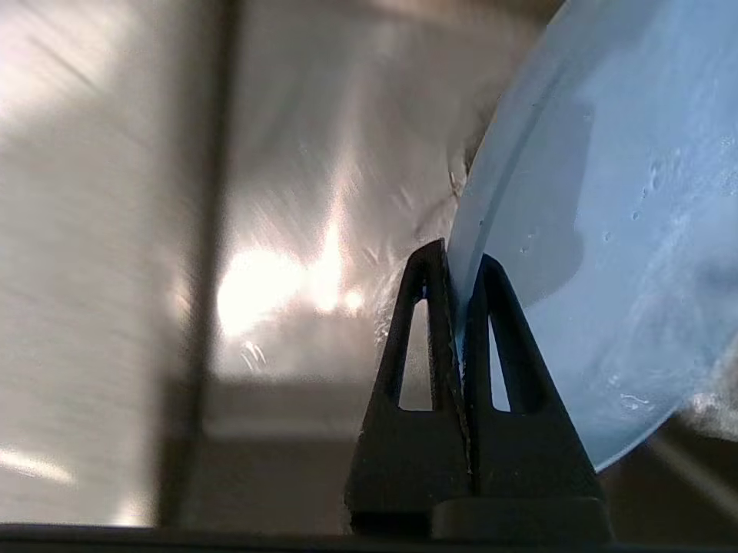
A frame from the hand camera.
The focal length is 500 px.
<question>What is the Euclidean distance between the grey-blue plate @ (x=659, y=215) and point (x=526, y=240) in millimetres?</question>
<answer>About 60 millimetres</answer>
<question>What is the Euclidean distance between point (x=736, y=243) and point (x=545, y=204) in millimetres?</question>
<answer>About 107 millimetres</answer>
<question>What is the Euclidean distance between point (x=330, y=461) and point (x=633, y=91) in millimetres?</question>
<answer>About 373 millimetres</answer>
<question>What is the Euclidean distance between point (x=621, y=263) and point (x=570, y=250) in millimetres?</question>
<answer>About 29 millimetres</answer>
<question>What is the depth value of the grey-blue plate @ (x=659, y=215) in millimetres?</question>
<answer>About 174 millimetres</answer>
